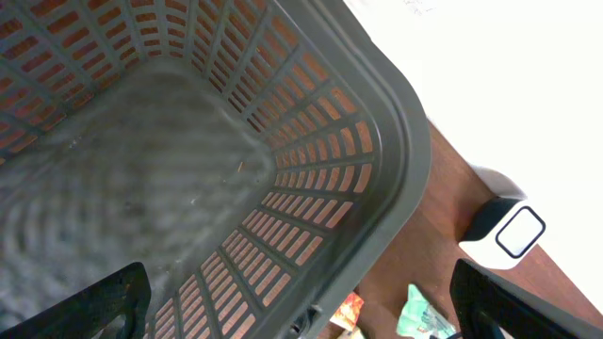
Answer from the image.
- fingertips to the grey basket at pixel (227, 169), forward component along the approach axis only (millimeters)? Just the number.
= 308
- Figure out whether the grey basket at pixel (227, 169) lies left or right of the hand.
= left
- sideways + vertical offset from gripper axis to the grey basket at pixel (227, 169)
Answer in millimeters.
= left: 103, down: 111
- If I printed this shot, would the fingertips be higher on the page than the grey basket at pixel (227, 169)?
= no
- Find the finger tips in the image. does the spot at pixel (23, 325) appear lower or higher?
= lower
